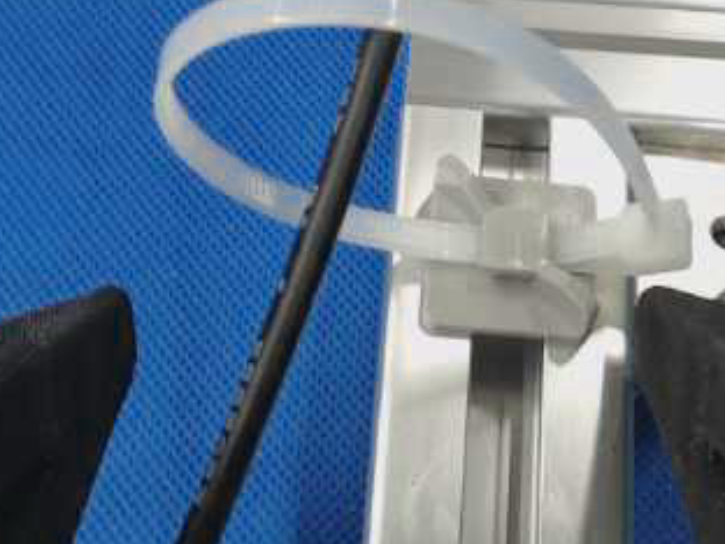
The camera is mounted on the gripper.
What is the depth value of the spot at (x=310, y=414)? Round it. Looks like 8 inches.
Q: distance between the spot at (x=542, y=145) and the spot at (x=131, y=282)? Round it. ~2 inches
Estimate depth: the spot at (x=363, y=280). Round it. 8 inches or so.
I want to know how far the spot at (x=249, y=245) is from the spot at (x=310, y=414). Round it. Estimated: 1 inch.
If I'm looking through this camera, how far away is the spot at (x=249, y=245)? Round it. The depth is 8 inches.
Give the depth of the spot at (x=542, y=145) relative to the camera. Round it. Close to 7 inches.
